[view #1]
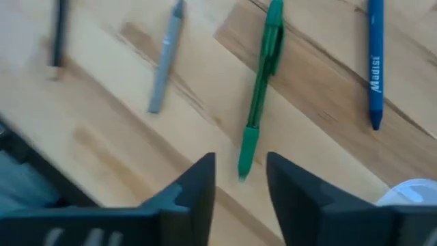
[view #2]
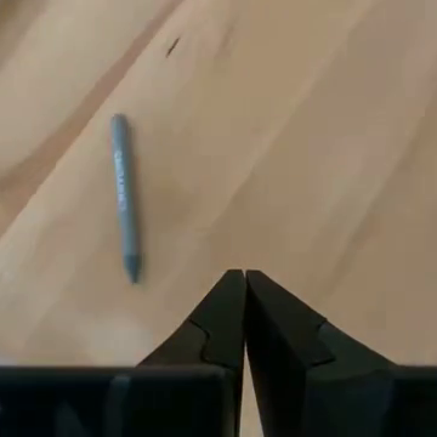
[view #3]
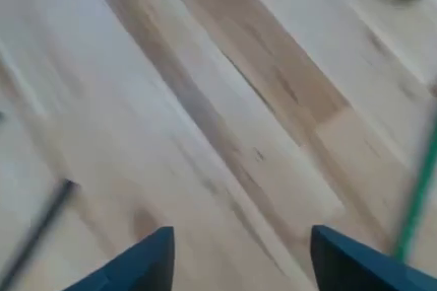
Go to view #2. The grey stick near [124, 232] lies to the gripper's left.
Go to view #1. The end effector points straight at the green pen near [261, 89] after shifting one inch to the right and one inch up.
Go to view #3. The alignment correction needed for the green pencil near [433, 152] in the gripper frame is five inches to the right and zero inches up.
